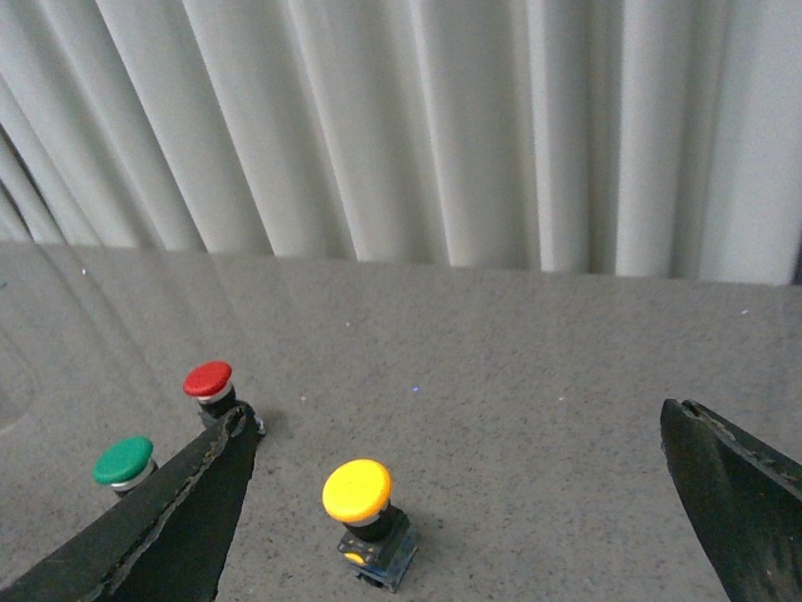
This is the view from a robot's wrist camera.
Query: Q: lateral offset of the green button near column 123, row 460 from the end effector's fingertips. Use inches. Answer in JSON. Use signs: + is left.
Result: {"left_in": 7.6}
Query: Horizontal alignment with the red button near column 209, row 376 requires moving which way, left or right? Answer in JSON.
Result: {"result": "left"}
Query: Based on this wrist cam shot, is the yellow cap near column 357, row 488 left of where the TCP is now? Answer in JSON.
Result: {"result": true}
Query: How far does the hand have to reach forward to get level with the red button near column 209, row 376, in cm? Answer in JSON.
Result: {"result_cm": 23.7}
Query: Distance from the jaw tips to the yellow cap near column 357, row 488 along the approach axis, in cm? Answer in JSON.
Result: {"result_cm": 11.2}
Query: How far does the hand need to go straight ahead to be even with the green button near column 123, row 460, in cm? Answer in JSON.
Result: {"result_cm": 15.7}
